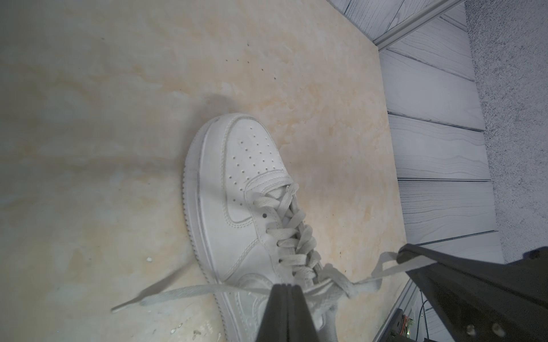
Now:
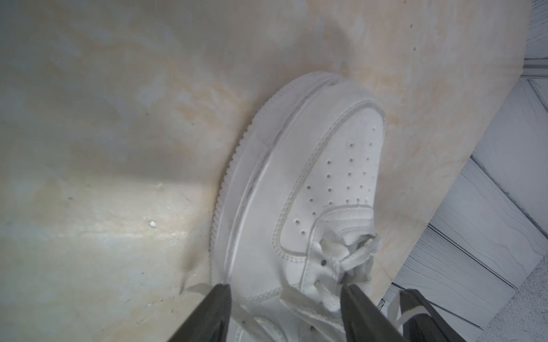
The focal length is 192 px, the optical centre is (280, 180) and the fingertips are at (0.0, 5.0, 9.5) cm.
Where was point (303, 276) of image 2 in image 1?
[257, 231]
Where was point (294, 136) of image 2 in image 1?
[207, 155]
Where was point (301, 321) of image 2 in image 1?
[271, 260]
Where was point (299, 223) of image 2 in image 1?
[236, 200]
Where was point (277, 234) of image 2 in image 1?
[227, 215]
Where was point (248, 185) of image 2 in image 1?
[196, 198]
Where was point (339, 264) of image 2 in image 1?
[275, 211]
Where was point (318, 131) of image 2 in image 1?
[218, 145]
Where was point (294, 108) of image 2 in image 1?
[201, 142]
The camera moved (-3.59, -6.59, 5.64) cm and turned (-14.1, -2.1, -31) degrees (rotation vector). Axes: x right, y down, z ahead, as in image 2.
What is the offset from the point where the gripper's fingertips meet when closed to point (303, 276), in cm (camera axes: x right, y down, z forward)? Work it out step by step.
Match in image 1: (257, 231)
Lens distortion: small
Without the rotation = (257, 231) rotated by (14.1, 2.1, 31) degrees = (254, 168)
Disparity in y = 168 - 276 = -108 px
Pixels from centre = 168 - 180 = -12 px
Depth = (focal length · move down - pixels from centre · move ahead) / disparity = (192 · (-6.59) - (-12) · 5.64) / (-108) = (-1265.28 - (-67.68)) / (-108) = -1197.6 / (-108) = 11.1 cm
Right of the camera ≈ 1.3 cm
Down from the camera ≈ 5.2 cm
Offset = (right, down, depth) - fingertips = (1.3, 5.2, 11.1) - (0.0, 5.0, 9.5) = (1.3, 0.2, 1.6) cm
If I closed now, would that point be between the fingertips? maybe
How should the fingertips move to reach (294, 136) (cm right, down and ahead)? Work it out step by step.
Match in image 1: (207, 155)
Lens distortion: small
Without the rotation = (207, 155) rotated by (14.1, 2.1, 31) degrees = (247, 71)
Disparity in y = 71 - 136 = -65 px
Pixels from centre = 71 - 180 = -109 px
Depth = (focal length · move down - pixels from centre · move ahead) / disparity = (192 · (-6.59) - (-109) · 5.64) / (-65) = (-1265.28 - (-614.76)) / (-65) = -650.52 / (-65) = 10.0 cm
Right of the camera = (x - centre x) · depth / focal length = (294 - 280) · 10.0 / 192 = 0.7 cm
Down from the camera = (y - centre y) · depth / focal length = (136 - 180) · 10.0 / 192 = -2.3 cm
Offset = (right, down, depth) - fingertips = (0.7, -2.3, 10.0) - (0.0, 5.0, 9.5) = (0.7, -7.3, 0.5) cm
If I closed now, would that point be between the fingertips? no
